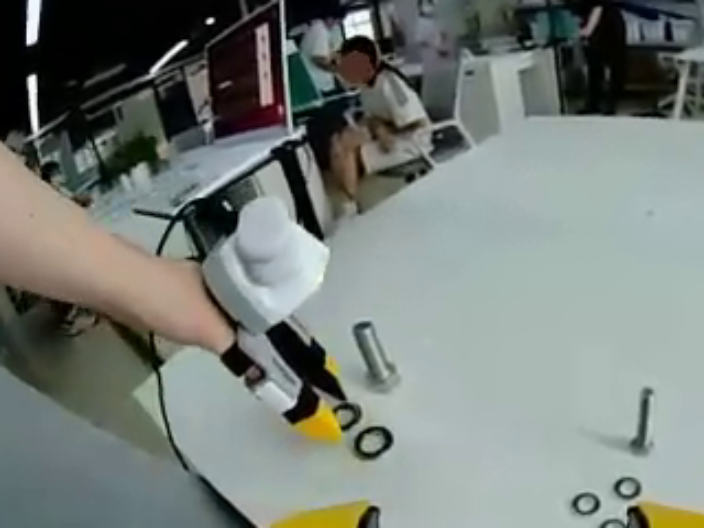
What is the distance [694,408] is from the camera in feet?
0.86

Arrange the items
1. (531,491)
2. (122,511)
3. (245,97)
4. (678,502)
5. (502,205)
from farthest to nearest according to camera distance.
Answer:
(245,97) > (502,205) > (122,511) > (531,491) > (678,502)

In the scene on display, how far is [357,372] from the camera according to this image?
449mm

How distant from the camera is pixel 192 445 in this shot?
0.44m

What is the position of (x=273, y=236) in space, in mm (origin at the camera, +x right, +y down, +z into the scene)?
(-49, -17, 287)

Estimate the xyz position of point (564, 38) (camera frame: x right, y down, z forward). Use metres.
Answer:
(1.905, -2.275, 3.831)

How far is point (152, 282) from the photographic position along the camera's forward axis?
297 mm

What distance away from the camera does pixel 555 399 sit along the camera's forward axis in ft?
1.08

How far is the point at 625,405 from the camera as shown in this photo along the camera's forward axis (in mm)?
294

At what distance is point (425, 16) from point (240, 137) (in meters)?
6.24

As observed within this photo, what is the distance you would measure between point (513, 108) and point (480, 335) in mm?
3858

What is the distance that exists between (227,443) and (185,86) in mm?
5881

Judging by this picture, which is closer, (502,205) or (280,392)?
(280,392)

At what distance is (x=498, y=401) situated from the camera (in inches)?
13.82

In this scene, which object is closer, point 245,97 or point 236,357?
point 236,357

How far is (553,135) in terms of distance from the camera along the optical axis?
1.00 m

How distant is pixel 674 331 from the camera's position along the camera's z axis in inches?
13.39

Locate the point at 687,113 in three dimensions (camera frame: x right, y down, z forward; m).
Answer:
(2.979, -1.517, 3.338)

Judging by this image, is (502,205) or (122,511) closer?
(122,511)

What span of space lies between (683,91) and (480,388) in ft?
10.66

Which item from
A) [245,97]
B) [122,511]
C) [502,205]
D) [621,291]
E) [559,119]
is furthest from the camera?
[559,119]

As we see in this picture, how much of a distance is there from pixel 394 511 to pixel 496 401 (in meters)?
0.12

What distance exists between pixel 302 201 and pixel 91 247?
2.481ft
